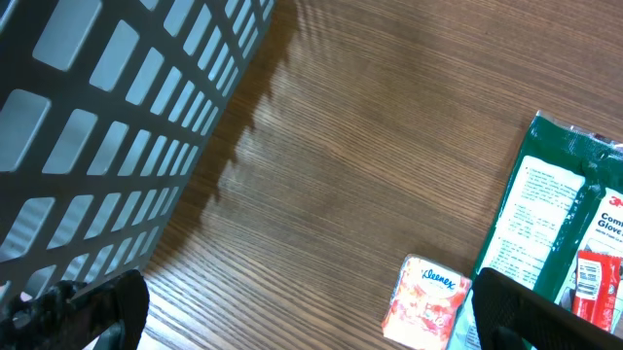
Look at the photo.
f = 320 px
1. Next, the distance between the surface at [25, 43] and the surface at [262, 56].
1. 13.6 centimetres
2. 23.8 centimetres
2. 23.8 centimetres
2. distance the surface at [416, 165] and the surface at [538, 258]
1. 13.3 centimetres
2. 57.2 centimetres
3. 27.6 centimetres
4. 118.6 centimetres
1. 13.3 centimetres
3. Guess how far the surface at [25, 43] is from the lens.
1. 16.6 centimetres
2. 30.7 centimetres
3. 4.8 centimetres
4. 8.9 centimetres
4. 8.9 centimetres
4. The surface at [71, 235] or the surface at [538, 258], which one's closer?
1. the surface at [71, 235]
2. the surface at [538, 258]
1. the surface at [71, 235]
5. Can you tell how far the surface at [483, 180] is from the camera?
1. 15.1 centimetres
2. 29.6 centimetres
2. 29.6 centimetres
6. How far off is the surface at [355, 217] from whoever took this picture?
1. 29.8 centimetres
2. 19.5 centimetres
1. 29.8 centimetres
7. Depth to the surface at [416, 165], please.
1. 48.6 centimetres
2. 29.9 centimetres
2. 29.9 centimetres
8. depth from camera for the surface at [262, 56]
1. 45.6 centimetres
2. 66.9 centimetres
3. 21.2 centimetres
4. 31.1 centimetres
4. 31.1 centimetres
